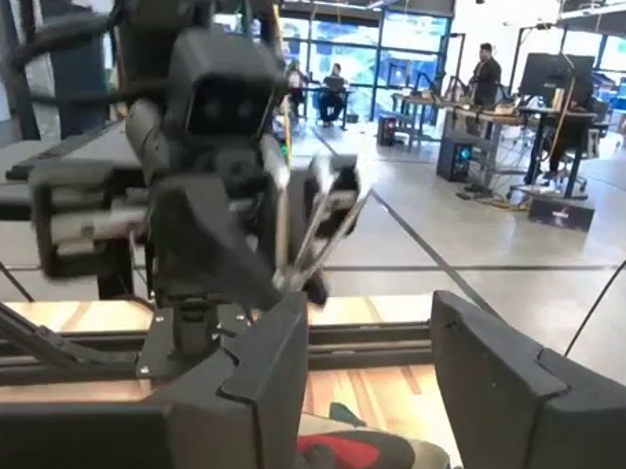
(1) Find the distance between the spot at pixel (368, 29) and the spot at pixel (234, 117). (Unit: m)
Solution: approximately 6.002 m
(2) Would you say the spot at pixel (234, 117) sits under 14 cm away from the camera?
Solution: nope
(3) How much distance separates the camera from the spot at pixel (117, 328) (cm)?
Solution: approximately 60.3 cm
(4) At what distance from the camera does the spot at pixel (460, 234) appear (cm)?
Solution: approximately 360.8 cm
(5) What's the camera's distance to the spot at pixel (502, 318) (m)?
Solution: approximately 2.397 m
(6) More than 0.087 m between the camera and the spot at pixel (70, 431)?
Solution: nope
